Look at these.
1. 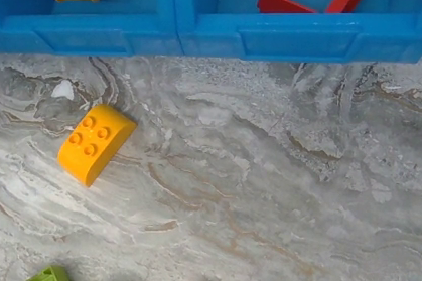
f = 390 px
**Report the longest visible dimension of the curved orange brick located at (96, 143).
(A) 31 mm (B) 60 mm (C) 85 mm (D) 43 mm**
B

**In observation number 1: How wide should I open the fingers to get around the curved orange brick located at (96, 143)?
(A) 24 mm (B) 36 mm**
B

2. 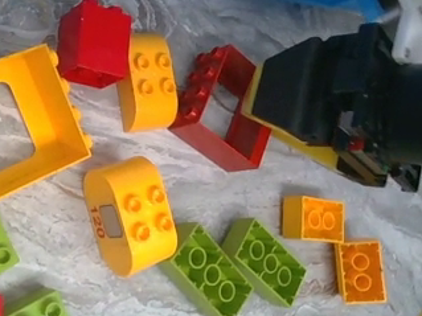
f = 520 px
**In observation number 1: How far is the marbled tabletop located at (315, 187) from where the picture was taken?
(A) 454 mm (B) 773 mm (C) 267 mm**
C

